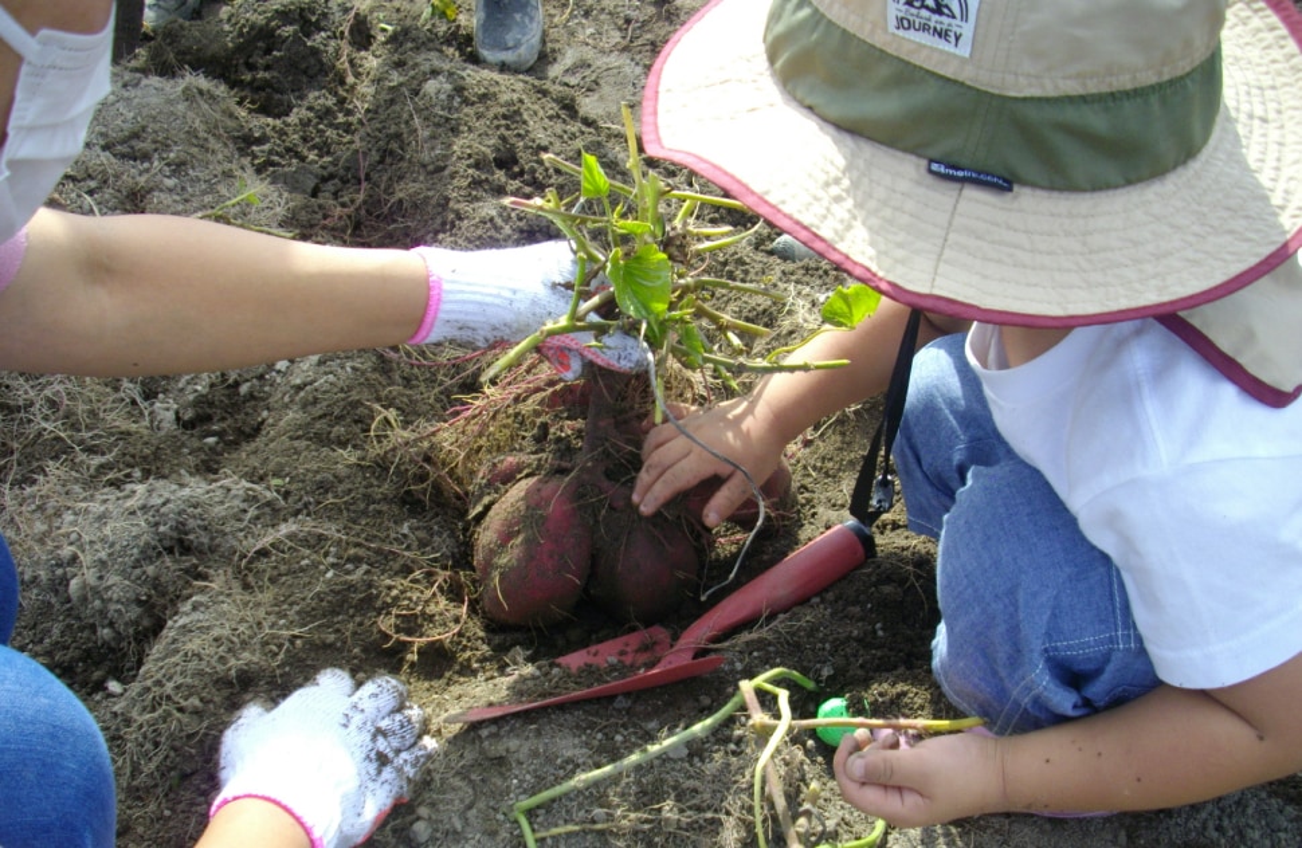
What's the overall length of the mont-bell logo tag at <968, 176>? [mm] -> 41 mm
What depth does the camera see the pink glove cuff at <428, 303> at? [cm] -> 95.4 cm
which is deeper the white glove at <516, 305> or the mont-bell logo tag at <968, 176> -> The white glove
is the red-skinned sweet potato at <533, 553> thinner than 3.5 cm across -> No
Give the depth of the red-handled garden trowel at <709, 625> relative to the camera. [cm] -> 99.3 cm
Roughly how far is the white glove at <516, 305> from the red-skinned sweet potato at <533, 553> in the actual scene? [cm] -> 16.2 cm
